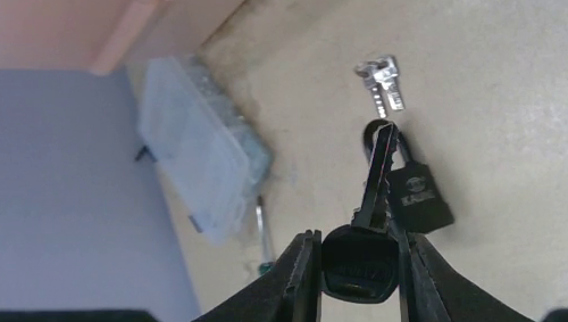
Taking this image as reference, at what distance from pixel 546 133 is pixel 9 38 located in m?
0.408

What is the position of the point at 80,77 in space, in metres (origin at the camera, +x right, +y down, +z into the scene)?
(-0.295, -0.123, 0.783)

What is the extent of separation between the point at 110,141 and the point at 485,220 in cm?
60.8

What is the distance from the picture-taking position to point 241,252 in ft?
2.005

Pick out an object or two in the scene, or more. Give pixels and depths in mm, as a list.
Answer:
- key (361,271): 150 mm
- case (203,143): 539 mm

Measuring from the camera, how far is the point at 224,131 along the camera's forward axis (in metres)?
0.511

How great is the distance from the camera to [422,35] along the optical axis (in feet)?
1.083

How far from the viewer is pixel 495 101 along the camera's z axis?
295mm

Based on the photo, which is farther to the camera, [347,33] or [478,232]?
[347,33]

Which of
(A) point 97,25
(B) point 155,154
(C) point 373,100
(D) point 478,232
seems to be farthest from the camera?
(B) point 155,154

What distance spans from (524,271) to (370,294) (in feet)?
0.664

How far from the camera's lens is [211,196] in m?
0.552

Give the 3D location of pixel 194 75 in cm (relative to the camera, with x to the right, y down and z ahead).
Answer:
(-9.4, -9.3, 55.9)

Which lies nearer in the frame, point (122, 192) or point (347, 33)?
point (347, 33)

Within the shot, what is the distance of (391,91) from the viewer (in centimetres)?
36.3

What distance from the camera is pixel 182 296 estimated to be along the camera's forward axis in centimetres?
78.4

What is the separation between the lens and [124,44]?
1.515ft

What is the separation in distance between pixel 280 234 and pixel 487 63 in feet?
1.006
